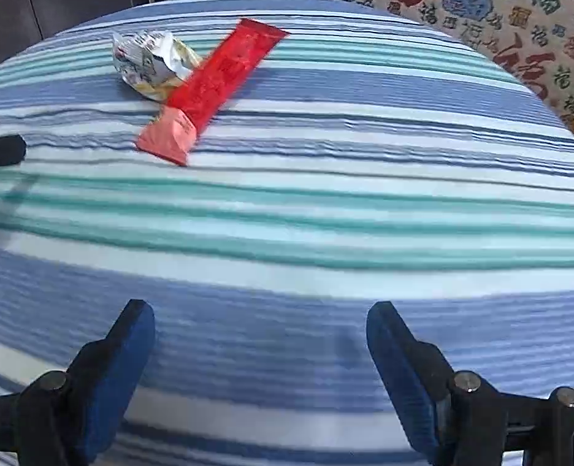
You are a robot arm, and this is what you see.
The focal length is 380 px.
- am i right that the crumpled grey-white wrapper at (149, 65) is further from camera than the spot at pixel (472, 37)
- No.
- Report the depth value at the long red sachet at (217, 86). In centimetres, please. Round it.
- Depth: 24 cm.
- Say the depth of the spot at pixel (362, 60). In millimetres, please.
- About 333 mm.
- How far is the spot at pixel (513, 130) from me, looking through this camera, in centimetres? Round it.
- 27 cm or so.
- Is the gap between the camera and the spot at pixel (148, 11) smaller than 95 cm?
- Yes.
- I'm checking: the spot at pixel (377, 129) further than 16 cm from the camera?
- Yes.
